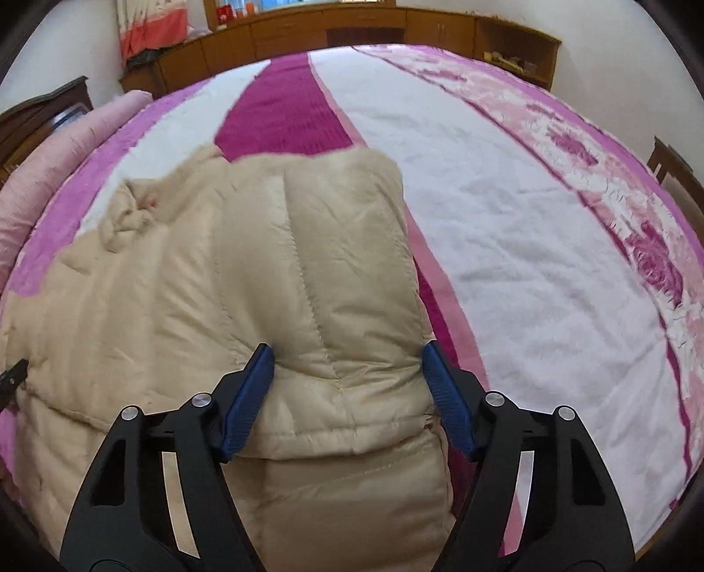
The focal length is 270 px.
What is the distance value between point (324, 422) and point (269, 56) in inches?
85.69

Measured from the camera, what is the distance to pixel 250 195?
0.147 m

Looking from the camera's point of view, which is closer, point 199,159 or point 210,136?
point 199,159

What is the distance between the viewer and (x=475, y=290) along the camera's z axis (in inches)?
5.86

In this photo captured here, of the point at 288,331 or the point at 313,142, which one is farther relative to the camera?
the point at 313,142

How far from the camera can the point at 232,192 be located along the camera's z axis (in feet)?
0.612

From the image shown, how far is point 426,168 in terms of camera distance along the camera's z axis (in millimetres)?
225

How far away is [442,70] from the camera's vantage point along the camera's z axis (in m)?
0.496

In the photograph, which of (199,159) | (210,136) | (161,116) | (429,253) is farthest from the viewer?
(161,116)

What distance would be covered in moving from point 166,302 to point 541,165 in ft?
1.199

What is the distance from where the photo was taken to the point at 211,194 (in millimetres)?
187

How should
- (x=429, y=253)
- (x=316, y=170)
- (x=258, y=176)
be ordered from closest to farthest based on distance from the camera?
(x=316, y=170) < (x=429, y=253) < (x=258, y=176)

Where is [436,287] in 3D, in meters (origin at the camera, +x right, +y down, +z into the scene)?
(0.052, 0.004, 0.153)

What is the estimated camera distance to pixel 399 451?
0.092m

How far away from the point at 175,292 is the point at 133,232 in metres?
0.157

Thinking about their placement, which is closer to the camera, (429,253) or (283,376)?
(283,376)

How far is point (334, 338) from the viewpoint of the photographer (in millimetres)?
103

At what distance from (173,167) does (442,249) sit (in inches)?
14.33

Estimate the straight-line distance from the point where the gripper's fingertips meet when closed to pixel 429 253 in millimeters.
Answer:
84

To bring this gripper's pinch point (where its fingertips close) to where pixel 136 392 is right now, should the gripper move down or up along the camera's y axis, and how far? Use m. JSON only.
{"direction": "down", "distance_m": 0.022}

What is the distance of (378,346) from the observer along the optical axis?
0.335 feet

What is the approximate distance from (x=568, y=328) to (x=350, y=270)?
14.5 cm

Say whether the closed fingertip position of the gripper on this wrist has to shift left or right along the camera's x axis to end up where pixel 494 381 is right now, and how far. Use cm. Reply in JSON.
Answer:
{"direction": "right", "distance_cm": 7.5}

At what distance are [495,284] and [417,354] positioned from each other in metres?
0.082

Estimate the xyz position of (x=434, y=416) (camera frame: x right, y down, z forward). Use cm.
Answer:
(3.5, 5.6, 9.6)

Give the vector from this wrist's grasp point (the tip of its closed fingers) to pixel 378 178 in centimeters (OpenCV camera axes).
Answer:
(1.4, -8.9, 0.0)

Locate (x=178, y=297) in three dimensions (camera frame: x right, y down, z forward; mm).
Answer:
(-91, 9, 123)
